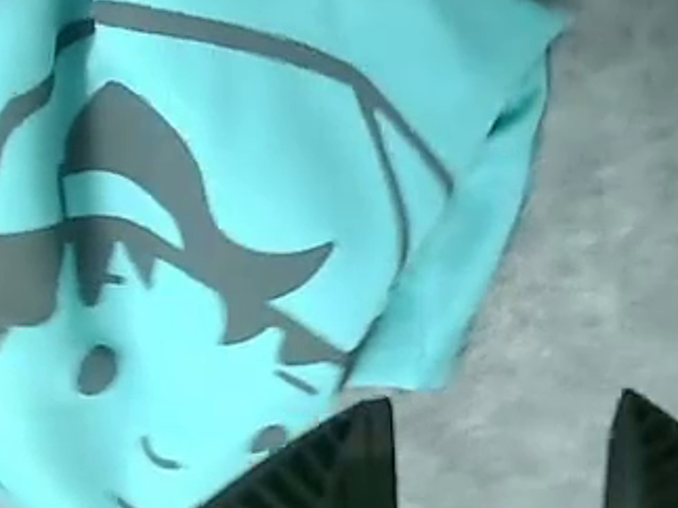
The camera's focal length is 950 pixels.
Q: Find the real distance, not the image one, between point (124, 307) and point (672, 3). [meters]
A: 0.138 m or so.
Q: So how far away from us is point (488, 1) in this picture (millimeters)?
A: Roughly 196 mm.
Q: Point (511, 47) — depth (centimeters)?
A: About 19.5 cm.
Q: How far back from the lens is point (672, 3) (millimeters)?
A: Point (672, 3) sits about 207 mm away.
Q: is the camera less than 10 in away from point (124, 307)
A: yes
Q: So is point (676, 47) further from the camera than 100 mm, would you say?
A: yes
